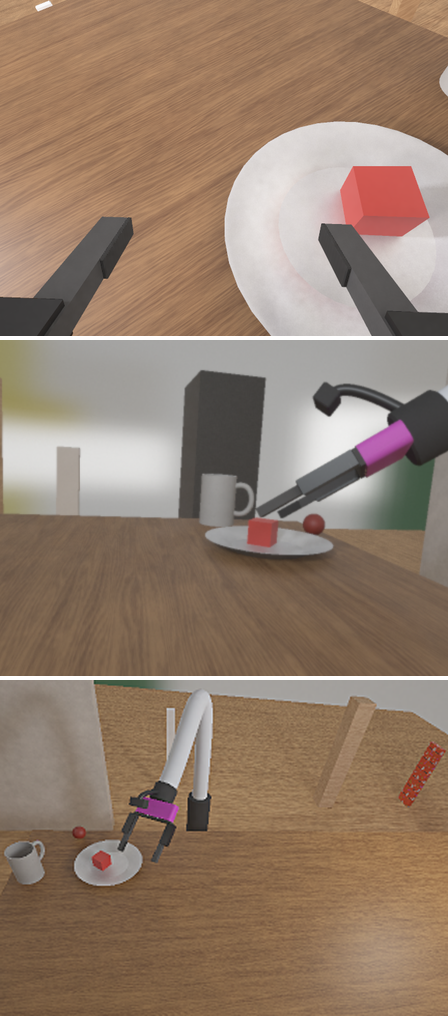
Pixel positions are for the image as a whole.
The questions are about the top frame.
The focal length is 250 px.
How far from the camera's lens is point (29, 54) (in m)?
0.401

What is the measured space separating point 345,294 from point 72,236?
218 mm

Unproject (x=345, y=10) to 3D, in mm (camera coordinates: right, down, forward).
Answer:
(168, -216, 344)

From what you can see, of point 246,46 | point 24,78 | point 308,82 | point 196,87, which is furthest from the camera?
point 24,78

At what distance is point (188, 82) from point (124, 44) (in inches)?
5.94

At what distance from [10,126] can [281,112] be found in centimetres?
32.6

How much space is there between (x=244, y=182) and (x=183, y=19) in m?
0.317

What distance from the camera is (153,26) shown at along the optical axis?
1.292 ft

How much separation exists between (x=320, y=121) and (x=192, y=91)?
14.8 cm

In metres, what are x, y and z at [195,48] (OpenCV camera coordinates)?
(-0.040, -0.164, 0.345)

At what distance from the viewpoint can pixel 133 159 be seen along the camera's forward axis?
0.253m

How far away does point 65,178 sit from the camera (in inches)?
9.96

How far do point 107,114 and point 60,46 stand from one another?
208 millimetres

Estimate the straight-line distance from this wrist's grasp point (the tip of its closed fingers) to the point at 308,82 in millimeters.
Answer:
214

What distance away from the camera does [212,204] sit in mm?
215

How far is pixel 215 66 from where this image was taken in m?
0.317

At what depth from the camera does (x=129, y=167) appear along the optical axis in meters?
0.249

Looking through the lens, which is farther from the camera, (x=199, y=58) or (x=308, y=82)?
(x=199, y=58)

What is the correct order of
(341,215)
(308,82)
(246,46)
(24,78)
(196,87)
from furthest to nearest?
(24,78)
(246,46)
(196,87)
(308,82)
(341,215)

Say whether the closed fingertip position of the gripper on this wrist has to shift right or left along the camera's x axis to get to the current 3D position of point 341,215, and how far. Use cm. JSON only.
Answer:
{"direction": "right", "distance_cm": 8.8}

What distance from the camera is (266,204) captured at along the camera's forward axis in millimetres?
199

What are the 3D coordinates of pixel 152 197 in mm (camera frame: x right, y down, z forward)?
(-64, 27, 227)

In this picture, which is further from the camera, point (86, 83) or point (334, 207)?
point (86, 83)

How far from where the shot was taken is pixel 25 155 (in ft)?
0.913

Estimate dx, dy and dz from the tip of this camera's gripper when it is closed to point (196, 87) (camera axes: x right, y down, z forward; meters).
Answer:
(-0.034, -0.129, 0.166)
